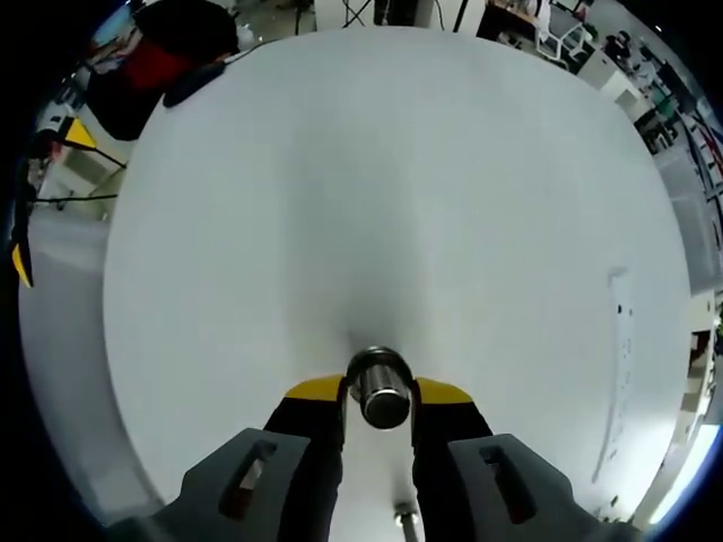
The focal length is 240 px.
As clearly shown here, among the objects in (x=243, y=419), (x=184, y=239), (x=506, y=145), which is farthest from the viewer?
(x=506, y=145)

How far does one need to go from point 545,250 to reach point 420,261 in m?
0.111

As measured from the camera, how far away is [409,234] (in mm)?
157

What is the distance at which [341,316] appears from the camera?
0.147m

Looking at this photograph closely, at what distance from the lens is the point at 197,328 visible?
0.143 m

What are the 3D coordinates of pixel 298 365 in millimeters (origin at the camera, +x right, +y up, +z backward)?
(-45, -57, -142)

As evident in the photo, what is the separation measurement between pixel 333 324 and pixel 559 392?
0.645ft

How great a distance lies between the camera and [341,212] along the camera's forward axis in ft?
0.523

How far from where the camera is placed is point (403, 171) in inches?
6.54

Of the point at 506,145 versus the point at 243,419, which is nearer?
the point at 243,419

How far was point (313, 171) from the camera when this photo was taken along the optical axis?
6.50 inches

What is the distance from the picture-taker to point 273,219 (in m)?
0.158

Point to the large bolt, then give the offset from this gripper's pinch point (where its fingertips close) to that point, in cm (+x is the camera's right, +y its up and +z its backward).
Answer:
(382, 391), offset (0.1, 1.9, 4.4)

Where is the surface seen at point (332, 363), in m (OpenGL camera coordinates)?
(-0.023, -0.054, -0.142)

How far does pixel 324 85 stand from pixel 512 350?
0.292 m

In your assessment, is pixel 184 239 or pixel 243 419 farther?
pixel 184 239

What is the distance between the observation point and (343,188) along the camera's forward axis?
163mm

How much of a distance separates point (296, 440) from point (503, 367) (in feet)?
0.478
